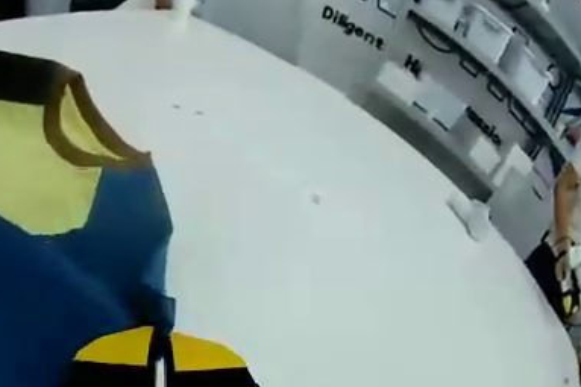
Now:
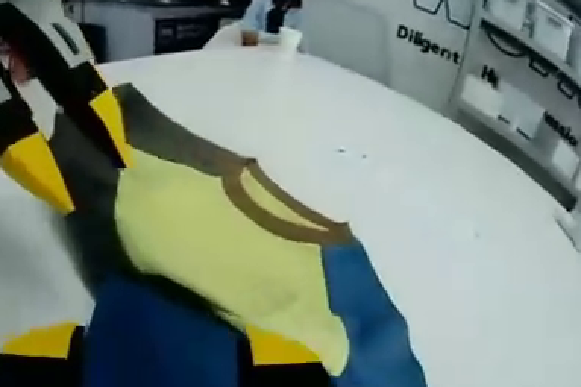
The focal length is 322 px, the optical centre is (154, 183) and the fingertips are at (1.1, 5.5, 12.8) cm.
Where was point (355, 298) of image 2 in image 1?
[124, 217]
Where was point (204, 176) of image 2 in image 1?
[27, 108]
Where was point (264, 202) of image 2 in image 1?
[72, 133]
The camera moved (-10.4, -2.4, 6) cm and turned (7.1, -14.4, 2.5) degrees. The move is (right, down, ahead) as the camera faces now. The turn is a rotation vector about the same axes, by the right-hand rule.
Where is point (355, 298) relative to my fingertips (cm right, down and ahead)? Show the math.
Same point in image 1: (124, 217)
Lens distortion: too large to triangulate
Depth by eye ≈ 19.0 cm
Right of the camera ≈ 14.6 cm
Down from the camera ≈ 8.3 cm
From the fingertips = (right, down, depth) - fingertips = (14.6, 8.3, 19.0) - (1.1, 5.5, 12.8) = (13.5, 2.8, 6.2) cm
Would the fingertips close on that exact spot? no
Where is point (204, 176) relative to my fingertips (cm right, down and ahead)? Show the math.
Same point in image 1: (27, 108)
Lens distortion: too large to triangulate
Depth by eye ≈ 30.5 cm
Right of the camera = (x - centre x) * depth / focal length = (204 - 154) * 30.5 / 322 = 4.7 cm
Down from the camera = (y - centre y) * depth / focal length = (176 - 183) * 30.5 / 322 = -0.7 cm
From the fingertips = (right, down, depth) - fingertips = (4.7, -0.7, 30.5) - (1.1, 5.5, 12.8) = (3.6, -6.2, 17.7) cm
Would the fingertips close on that exact spot? no
